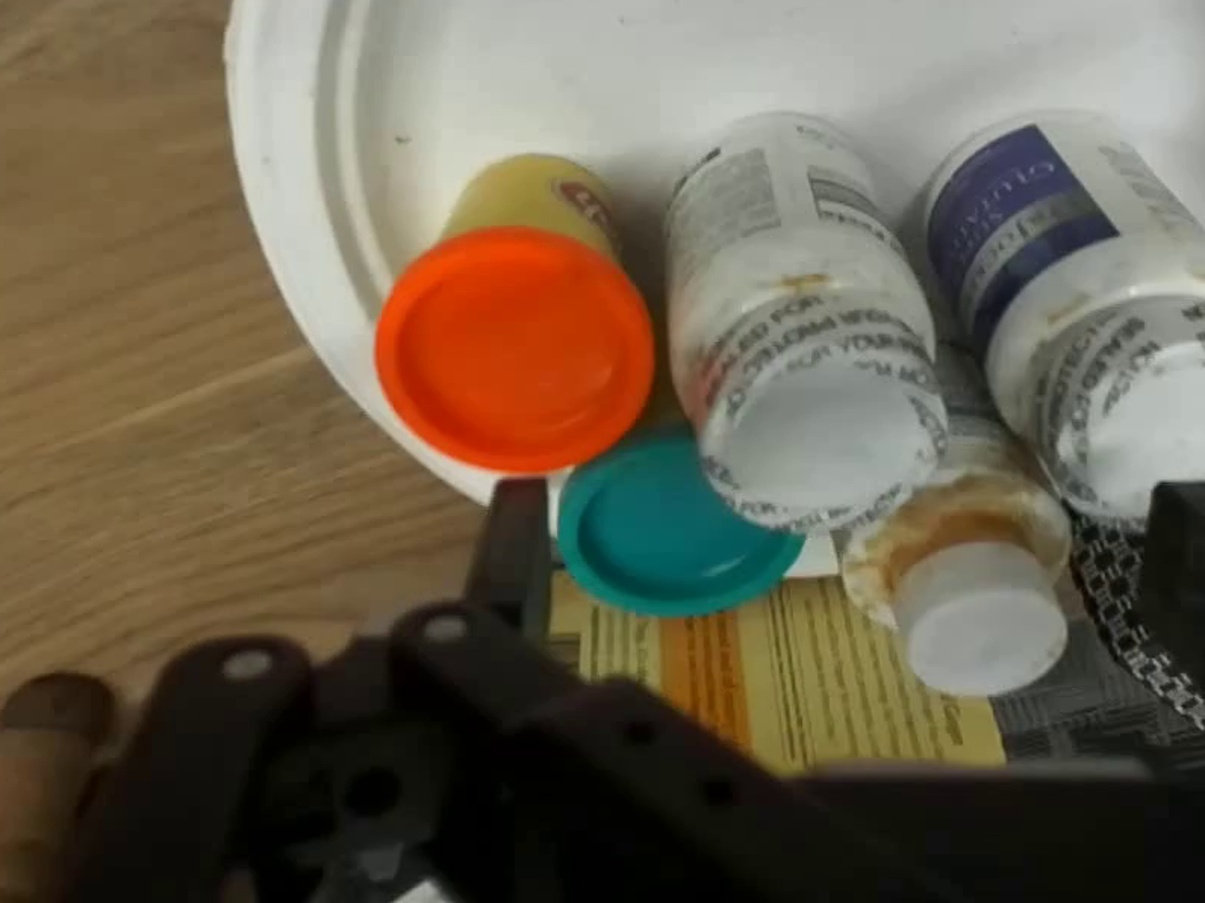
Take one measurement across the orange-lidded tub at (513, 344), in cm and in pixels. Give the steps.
Real size ≈ 4.7 cm
Opposite edges: (376, 372), (630, 280)
Size in pixels = √((630 − 376)² + (372 − 280)²) = 270 px
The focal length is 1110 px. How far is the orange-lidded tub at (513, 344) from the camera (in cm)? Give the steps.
Distance from the camera = focal length × real size ÷ size in pixels = 1110 × 4.7 ÷ 270 = 19.3 cm
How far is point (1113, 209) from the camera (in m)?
0.193
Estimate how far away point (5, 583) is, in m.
0.307
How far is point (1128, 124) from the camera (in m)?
0.231
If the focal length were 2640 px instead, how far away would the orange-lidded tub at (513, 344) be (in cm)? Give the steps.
Distance from the camera = focal length × real size ÷ size in pixels = 2640 × 4.7 ÷ 270 = 46.0 cm
